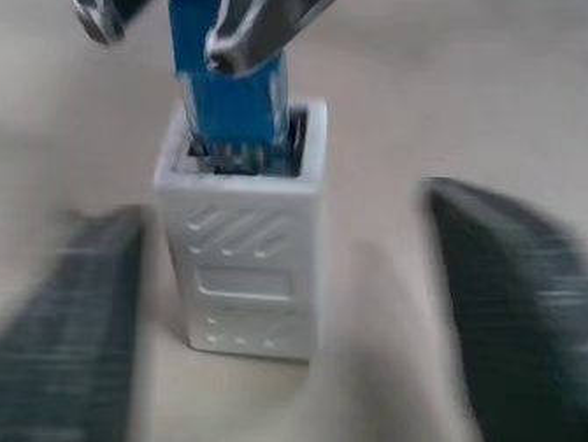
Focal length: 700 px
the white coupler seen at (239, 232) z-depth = 9.5 centimeters.
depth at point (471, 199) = 10.1 centimeters.
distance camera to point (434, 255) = 10.9 centimeters.
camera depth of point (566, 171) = 13.1 centimeters.
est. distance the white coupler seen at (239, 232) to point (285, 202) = 0.9 centimeters.
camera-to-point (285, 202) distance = 9.1 centimeters.
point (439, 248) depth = 10.6 centimeters.
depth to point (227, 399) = 9.7 centimeters.
